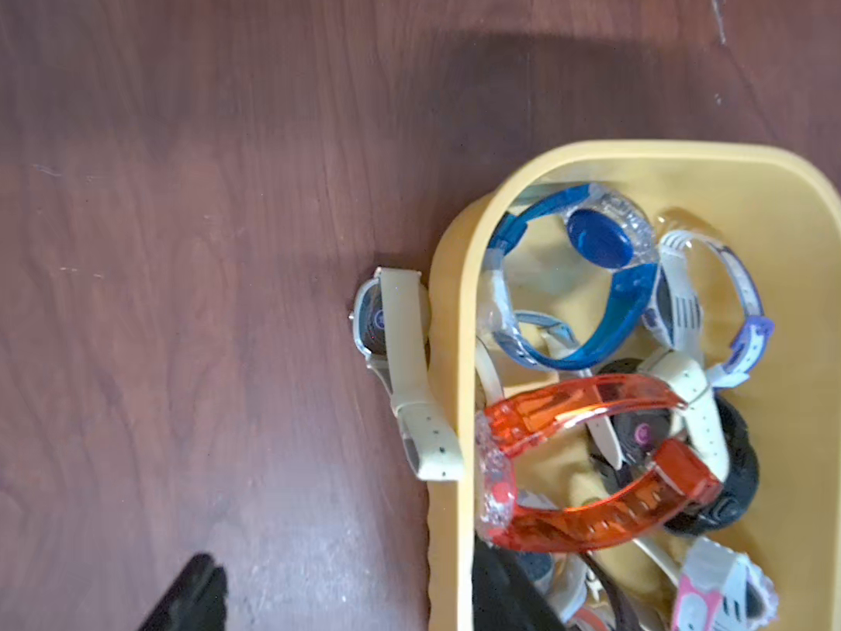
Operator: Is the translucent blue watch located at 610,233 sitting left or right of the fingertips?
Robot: right
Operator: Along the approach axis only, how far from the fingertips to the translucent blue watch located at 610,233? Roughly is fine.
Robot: 14 centimetres
